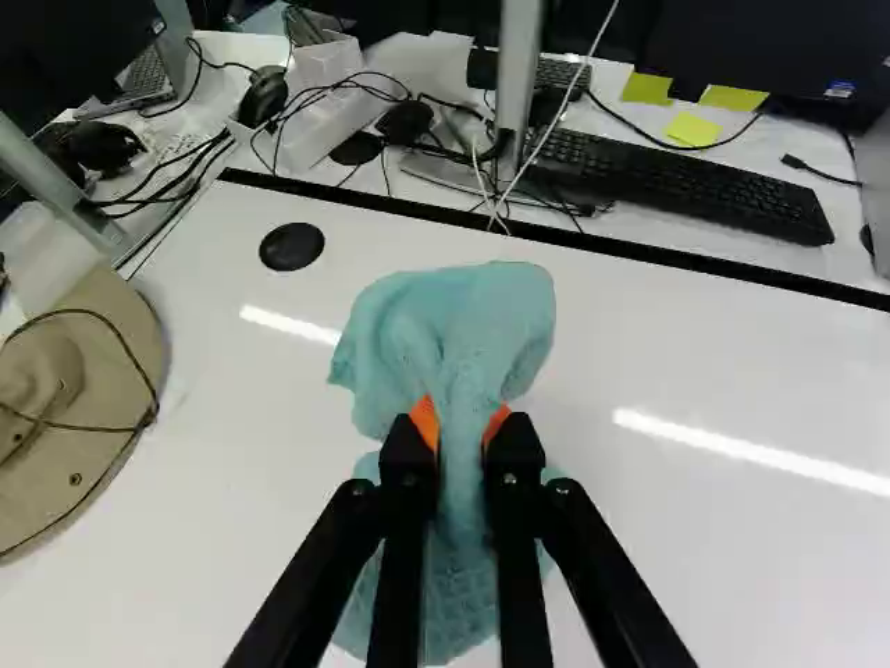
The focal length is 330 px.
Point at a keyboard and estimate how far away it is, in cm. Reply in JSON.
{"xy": [576, 160], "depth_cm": 48.8}
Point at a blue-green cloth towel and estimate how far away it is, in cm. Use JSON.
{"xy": [462, 334], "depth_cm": 14.2}
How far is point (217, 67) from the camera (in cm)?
73.3
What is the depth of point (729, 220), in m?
0.464
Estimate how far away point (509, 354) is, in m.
0.141
